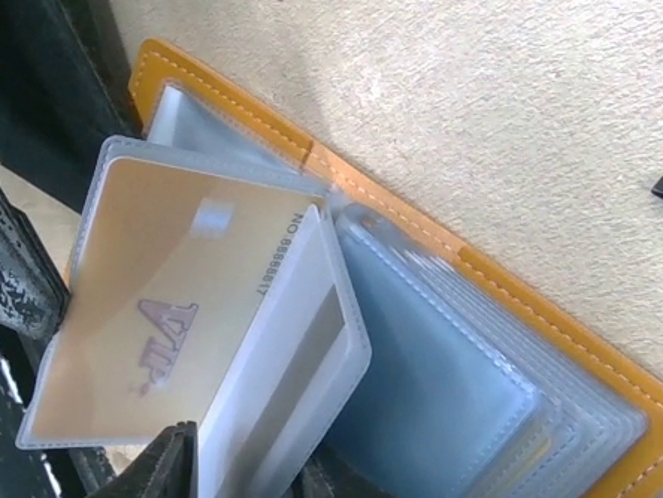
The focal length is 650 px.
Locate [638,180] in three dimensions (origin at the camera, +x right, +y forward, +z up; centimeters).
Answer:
(5.6, 12.8, 1.2)

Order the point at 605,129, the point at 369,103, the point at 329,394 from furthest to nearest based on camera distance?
the point at 369,103 → the point at 605,129 → the point at 329,394

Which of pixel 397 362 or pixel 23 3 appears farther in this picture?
pixel 23 3

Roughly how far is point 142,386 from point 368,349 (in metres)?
0.069

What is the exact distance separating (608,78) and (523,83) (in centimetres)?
1.5

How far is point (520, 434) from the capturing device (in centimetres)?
11.8

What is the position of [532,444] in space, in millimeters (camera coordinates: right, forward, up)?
(35, 117, -35)

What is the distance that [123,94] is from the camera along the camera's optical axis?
0.175 metres

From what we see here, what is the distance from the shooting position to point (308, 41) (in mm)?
157

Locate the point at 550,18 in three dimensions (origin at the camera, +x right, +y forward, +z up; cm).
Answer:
(4.0, 13.1, 4.3)

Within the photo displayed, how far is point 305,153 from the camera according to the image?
0.161m

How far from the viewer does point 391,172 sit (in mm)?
152

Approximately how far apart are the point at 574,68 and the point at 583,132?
12 millimetres

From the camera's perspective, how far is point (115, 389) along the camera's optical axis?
0.147 metres

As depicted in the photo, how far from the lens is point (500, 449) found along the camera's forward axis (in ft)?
0.391

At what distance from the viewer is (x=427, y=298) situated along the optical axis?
0.423 feet

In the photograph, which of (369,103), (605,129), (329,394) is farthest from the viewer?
(369,103)

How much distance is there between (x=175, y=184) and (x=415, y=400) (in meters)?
0.063

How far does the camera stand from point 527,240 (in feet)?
0.458

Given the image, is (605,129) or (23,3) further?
(23,3)

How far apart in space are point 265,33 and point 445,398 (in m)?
0.097

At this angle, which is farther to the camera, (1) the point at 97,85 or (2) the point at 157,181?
(1) the point at 97,85

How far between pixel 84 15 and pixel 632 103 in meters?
0.127
